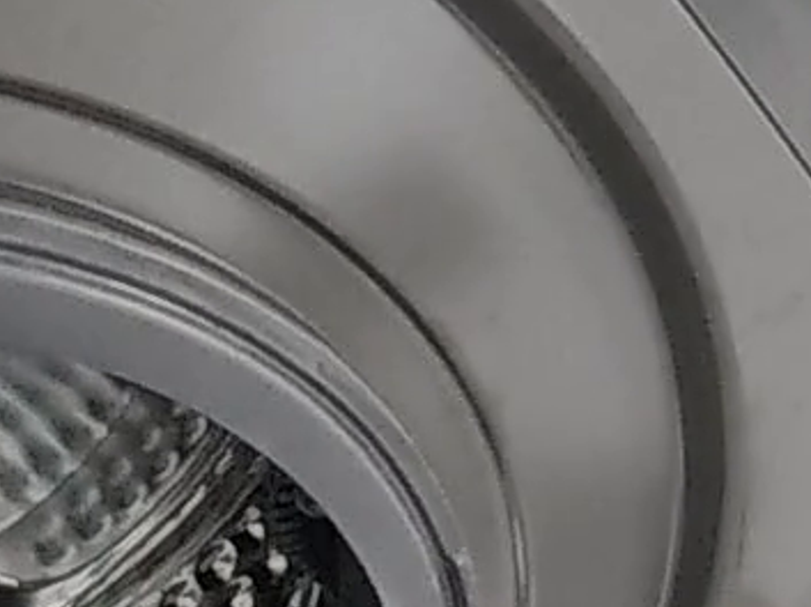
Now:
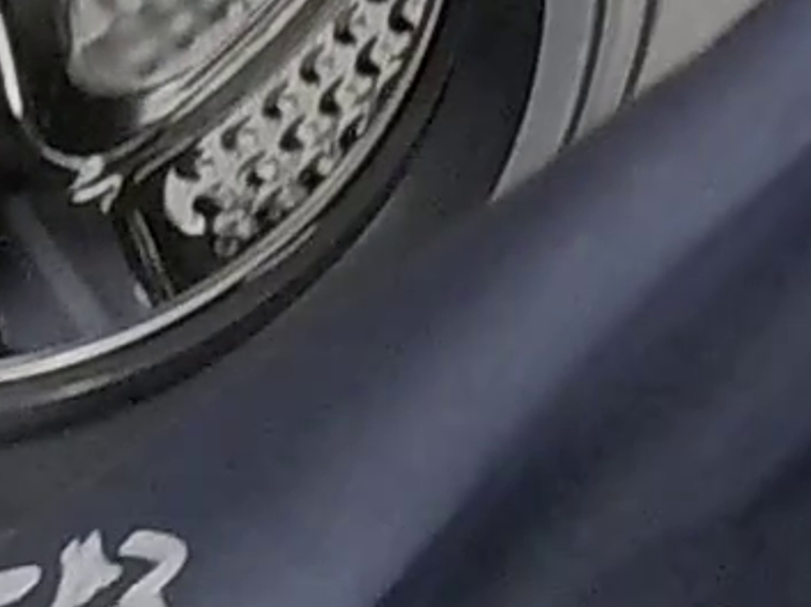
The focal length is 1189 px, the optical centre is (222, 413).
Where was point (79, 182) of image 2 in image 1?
out of view
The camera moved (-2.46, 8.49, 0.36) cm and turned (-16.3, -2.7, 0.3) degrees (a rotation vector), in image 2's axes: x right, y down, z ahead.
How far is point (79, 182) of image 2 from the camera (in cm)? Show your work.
In image 1: out of view, so can't triangulate
Depth by eye ≈ 61.8 cm
